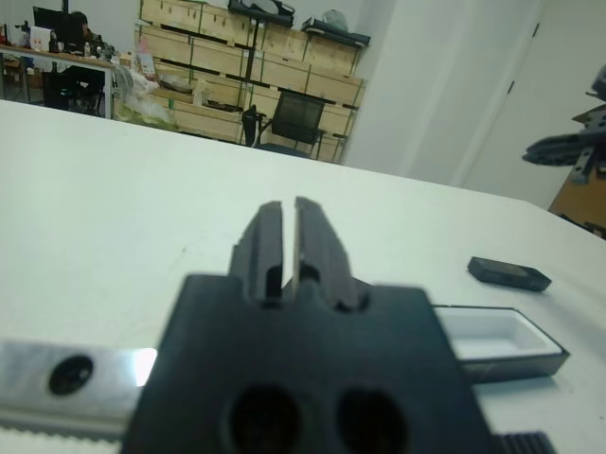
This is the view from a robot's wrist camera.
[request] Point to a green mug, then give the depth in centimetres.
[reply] I can't tell, because I don't see any green mug.
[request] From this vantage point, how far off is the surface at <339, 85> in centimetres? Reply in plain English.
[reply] Around 260.8 cm.
